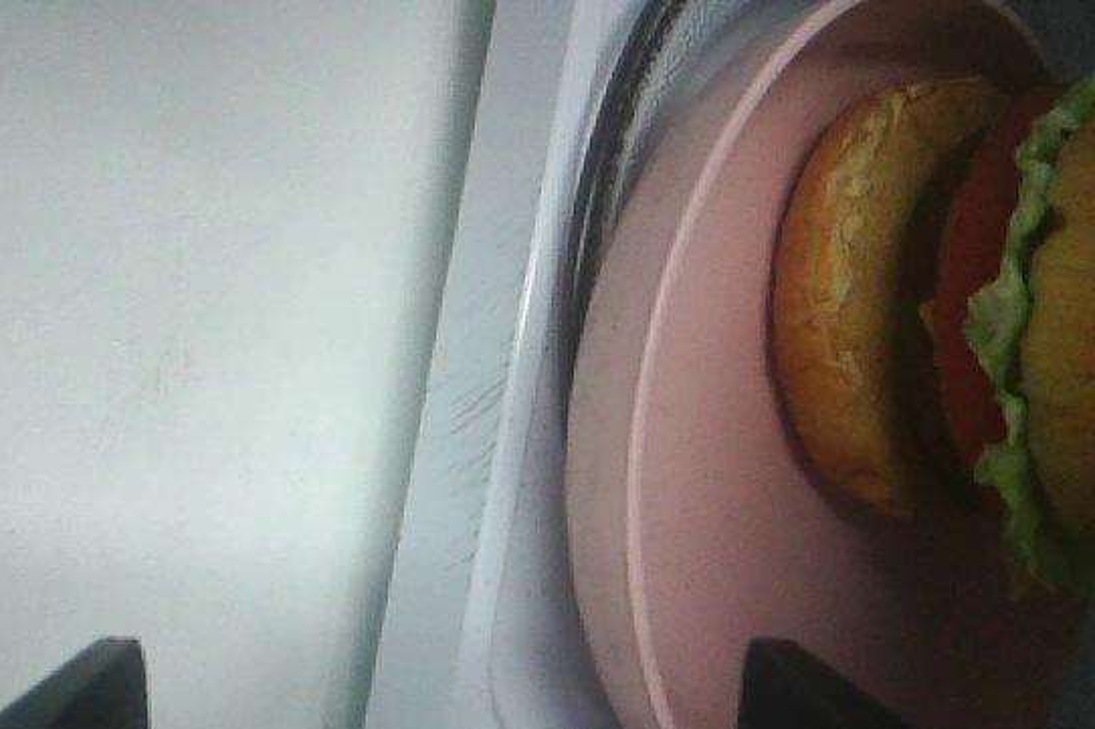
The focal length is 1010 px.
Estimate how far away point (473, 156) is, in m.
0.221
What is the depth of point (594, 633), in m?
0.187
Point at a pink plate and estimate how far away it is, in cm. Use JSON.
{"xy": [712, 544], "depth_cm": 23.1}
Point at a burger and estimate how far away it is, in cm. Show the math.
Pixel: (936, 267)
Endpoints: (933, 79), (933, 513)
Apparent size = 513 − 79 = 434 px
True size ≈ 9.7 cm
Depth = focal length × true size ÷ apparent size = 1010 × 9.7 ÷ 434 = 22.6 cm
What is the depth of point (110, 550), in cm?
19.9
